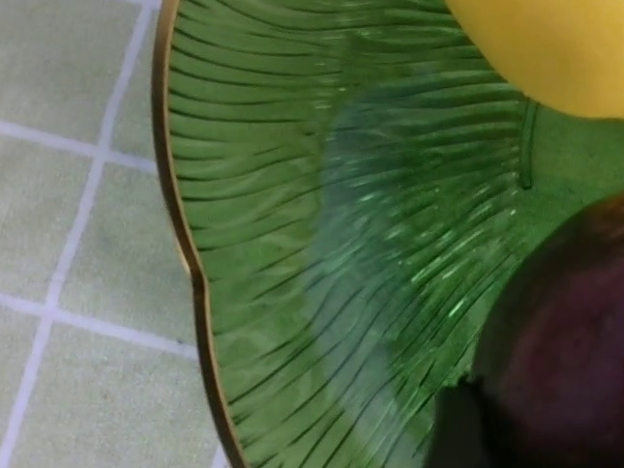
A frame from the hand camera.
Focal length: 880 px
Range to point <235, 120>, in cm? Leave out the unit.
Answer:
17.9
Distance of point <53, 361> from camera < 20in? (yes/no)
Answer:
yes
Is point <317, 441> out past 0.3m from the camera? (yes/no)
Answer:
no
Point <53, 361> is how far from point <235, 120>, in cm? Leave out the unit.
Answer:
7.8
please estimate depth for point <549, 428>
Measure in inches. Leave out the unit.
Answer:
3.8
